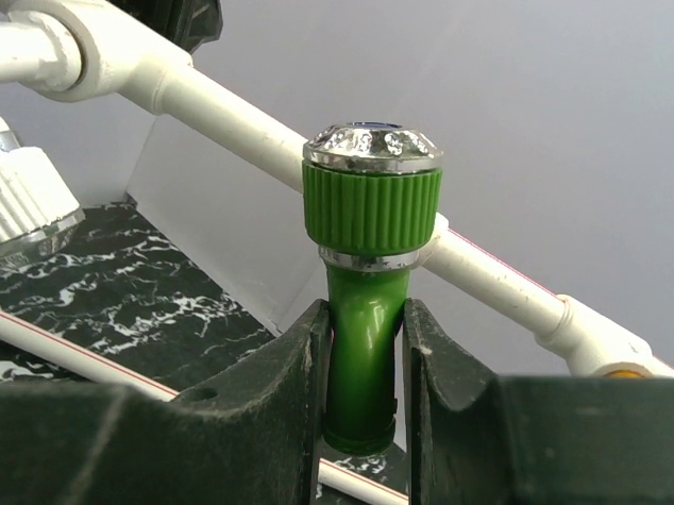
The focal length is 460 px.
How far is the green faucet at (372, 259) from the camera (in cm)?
12.0
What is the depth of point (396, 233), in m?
0.12
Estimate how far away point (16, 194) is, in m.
0.13
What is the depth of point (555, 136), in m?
0.59
